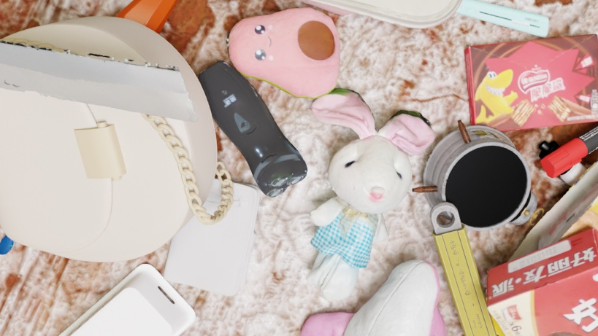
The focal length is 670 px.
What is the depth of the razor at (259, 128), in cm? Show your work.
Edges: (209, 66), (288, 186)
Physical span across the line of sight ~ 13.9 cm
Span in the image = sqrt((288 - 209)**2 + (186 - 66)**2) = 144 px
Depth = focal length * physical span / span in the image = 670 * 13.9 / 144 = 64.7 cm
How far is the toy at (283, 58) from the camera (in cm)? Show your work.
Edges: (228, 52), (340, 52)
Physical span across the line of sight ~ 10.8 cm
Span in the image = 340 - 228 = 112 px
Depth = focal length * physical span / span in the image = 670 * 10.8 / 112 = 64.6 cm
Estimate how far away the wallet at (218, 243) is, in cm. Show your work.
Edges: (235, 182), (209, 292)
Physical span across the line of sight ~ 11.3 cm
Span in the image = sqrt((235 - 209)**2 + (292 - 182)**2) = 113 px
Depth = focal length * physical span / span in the image = 670 * 11.3 / 113 = 67.0 cm
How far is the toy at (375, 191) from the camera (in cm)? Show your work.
Edges: (420, 113), (328, 302)
Physical span across the line of sight ~ 20.0 cm
Span in the image = sqrt((420 - 328)**2 + (302 - 113)**2) = 210 px
Depth = focal length * physical span / span in the image = 670 * 20.0 / 210 = 63.8 cm
